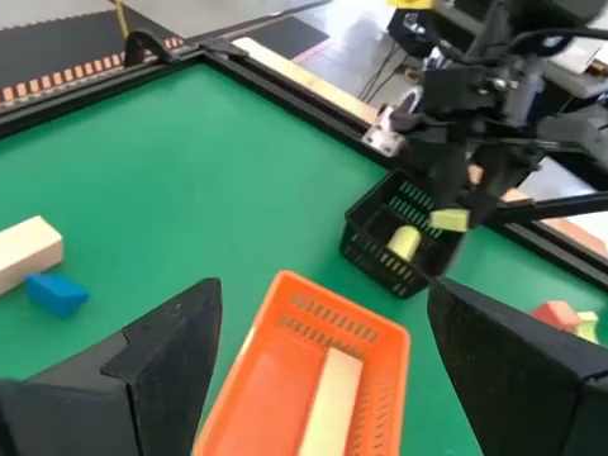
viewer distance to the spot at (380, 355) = 33 centimetres.
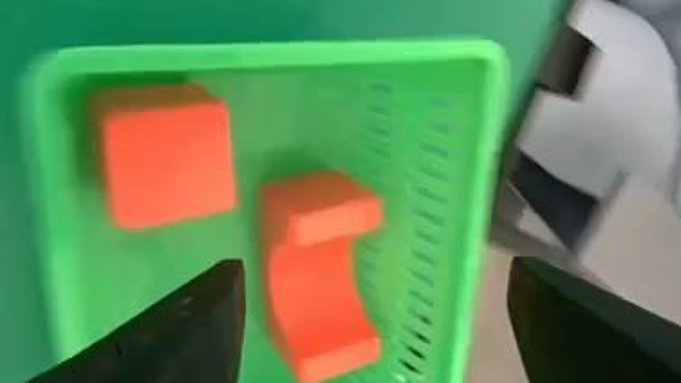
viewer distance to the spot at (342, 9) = 19 centimetres.
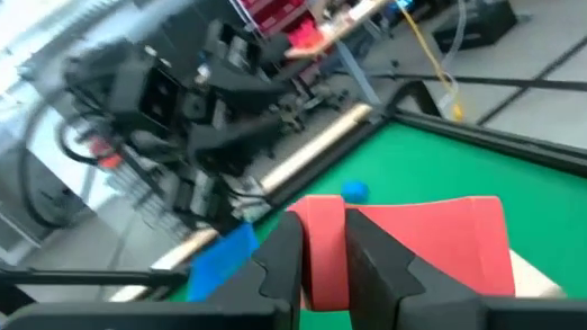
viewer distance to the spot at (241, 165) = 31 centimetres.
